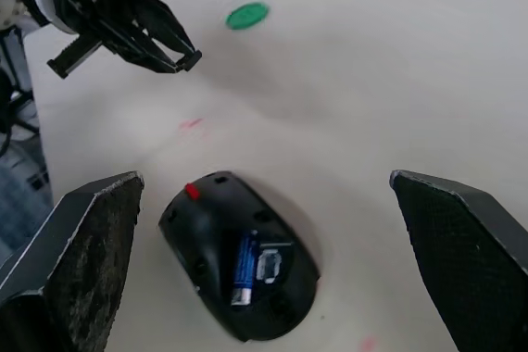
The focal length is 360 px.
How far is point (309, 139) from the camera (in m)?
0.251
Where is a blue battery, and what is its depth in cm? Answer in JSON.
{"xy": [246, 270], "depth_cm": 18.1}
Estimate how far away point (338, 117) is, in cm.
25.6
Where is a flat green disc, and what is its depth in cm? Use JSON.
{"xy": [246, 15], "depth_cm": 40.5}
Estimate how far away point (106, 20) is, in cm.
22.4
